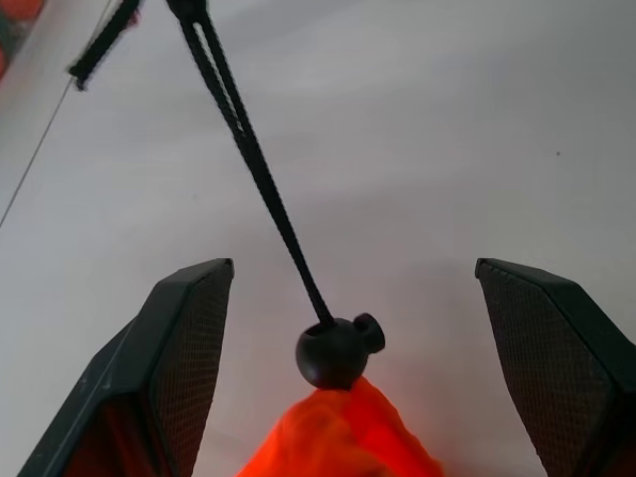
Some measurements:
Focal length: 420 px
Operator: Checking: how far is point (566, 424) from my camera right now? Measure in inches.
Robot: It's 2.7 inches away.
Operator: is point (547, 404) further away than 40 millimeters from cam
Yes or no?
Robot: yes
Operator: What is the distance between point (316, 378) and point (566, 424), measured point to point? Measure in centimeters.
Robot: Estimated: 5.1 centimeters.
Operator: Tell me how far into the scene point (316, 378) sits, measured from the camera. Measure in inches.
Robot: It's roughly 3.9 inches from the lens.
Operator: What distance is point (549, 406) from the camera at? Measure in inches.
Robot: 2.8 inches or so.
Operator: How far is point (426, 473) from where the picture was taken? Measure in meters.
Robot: The depth is 0.097 meters.
